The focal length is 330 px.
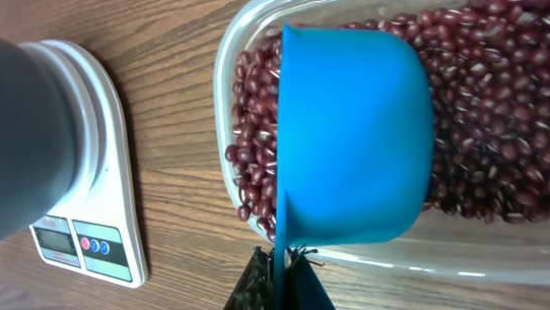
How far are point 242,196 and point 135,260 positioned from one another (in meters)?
0.188

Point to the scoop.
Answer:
[356,141]

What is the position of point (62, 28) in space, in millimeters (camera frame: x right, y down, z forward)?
(-198, -118, 311)

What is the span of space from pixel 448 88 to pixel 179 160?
204 mm

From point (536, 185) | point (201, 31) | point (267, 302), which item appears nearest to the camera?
point (267, 302)

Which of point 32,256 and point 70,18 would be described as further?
point 32,256

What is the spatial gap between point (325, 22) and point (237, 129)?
6.1 centimetres

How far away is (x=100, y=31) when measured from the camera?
0.286 meters

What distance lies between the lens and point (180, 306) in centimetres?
29.7

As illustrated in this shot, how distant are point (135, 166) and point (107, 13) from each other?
0.430 ft

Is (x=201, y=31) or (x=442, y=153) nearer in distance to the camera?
(x=442, y=153)

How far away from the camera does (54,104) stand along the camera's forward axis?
0.235 meters

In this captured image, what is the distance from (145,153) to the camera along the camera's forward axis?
28.5 centimetres

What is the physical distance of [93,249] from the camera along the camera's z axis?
313 millimetres

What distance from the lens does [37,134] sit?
219 mm

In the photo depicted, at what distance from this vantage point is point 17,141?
0.680 feet

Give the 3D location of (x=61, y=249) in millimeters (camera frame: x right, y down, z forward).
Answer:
(-216, 96, 341)

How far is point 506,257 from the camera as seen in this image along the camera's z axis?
170 millimetres
